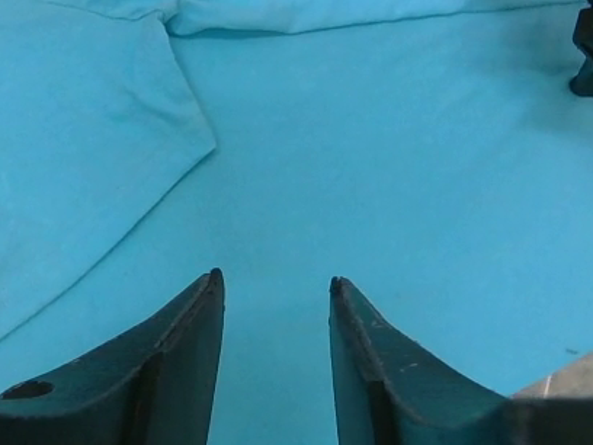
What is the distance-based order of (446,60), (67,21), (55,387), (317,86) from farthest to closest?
(446,60) > (317,86) > (67,21) > (55,387)

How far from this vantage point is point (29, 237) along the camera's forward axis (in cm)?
28.4

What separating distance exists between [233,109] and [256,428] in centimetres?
18.1

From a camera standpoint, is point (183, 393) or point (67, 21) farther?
point (67, 21)

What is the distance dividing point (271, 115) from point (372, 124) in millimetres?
68

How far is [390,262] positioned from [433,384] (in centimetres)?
28.1

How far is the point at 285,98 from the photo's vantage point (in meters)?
0.340

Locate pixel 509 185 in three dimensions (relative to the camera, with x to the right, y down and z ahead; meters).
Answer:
(0.149, -0.026, 0.397)

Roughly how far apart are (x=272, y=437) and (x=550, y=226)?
0.802 ft

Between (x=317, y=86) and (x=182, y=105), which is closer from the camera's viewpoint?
(x=182, y=105)

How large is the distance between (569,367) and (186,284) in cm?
28.1

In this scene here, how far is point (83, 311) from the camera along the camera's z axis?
0.959 feet

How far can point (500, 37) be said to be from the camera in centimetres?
40.3

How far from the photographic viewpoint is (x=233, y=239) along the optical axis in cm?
32.3

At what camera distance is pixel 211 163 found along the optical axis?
32.2 cm

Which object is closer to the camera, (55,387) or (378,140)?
(55,387)

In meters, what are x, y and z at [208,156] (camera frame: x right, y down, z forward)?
(-0.050, -0.037, 0.321)

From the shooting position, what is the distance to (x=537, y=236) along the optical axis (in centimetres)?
40.2

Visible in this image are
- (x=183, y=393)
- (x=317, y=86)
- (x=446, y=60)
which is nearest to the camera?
(x=183, y=393)

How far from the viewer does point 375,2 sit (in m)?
0.366

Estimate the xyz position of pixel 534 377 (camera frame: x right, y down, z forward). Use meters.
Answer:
(0.165, 0.108, 0.393)

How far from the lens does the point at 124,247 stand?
0.302 meters

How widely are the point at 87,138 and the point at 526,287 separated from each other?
0.301m
